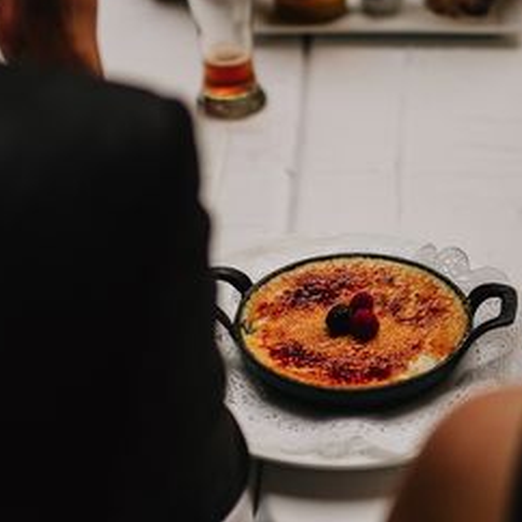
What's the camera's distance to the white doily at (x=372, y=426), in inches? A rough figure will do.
51 inches
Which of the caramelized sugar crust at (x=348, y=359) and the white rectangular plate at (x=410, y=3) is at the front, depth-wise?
The caramelized sugar crust
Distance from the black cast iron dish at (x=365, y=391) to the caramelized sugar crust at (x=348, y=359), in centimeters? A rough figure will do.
5 centimeters
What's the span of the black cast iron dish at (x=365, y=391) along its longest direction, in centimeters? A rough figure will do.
20 centimeters
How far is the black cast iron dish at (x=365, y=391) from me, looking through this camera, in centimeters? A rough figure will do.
130 centimeters
